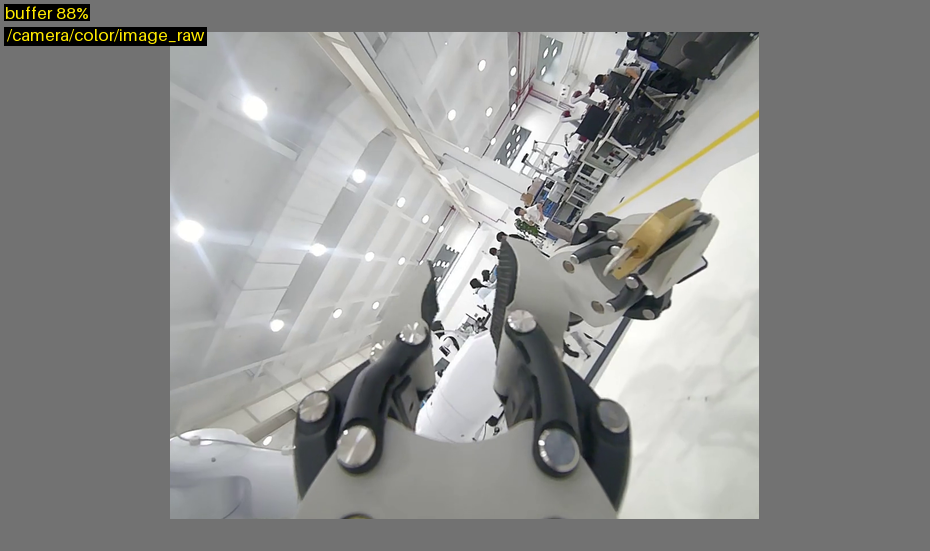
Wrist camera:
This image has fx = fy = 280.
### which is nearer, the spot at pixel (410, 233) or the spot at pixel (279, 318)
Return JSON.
{"value": "spot at pixel (279, 318)"}

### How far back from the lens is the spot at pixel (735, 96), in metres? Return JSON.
{"value_m": 2.12}

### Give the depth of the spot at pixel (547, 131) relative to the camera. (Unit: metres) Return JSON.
{"value_m": 5.96}

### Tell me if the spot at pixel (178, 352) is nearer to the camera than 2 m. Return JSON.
{"value": false}

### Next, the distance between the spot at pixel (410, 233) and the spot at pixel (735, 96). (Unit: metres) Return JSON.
{"value_m": 5.33}

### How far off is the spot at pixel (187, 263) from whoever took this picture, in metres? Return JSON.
{"value_m": 2.66}

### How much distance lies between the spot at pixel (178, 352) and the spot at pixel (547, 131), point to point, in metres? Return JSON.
{"value_m": 7.44}

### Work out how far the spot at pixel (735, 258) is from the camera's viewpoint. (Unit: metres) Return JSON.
{"value_m": 0.34}

